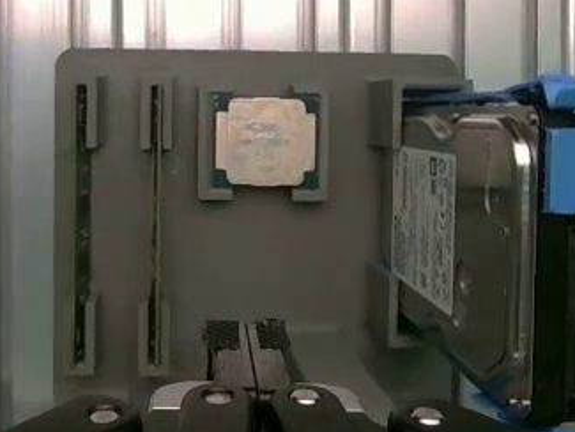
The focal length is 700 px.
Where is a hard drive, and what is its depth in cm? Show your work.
Pixel: (490, 270)
Opposite edges: (484, 391), (494, 105)
Apparent size = sqrt((494 - 484)^2 + (391 - 105)^2) = 286 px
Physical size: about 9.9 cm
Depth = focal length * physical size / apparent size = 700 * 9.9 / 286 = 24.2 cm
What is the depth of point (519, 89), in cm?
22.5
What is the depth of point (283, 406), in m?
0.104
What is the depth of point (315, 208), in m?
0.355
